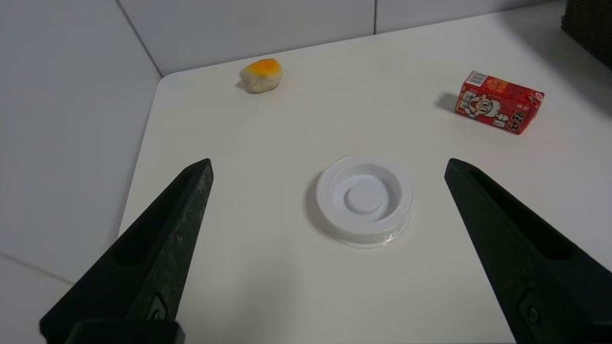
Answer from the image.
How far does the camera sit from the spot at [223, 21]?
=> Approximately 52.6 centimeters.
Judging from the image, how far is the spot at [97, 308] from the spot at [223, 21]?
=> Approximately 54.8 centimeters.
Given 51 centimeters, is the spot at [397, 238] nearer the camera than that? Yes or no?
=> Yes.
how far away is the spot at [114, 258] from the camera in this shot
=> Approximately 7.5 centimeters.
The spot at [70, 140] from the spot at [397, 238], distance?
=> Approximately 38.1 centimeters.
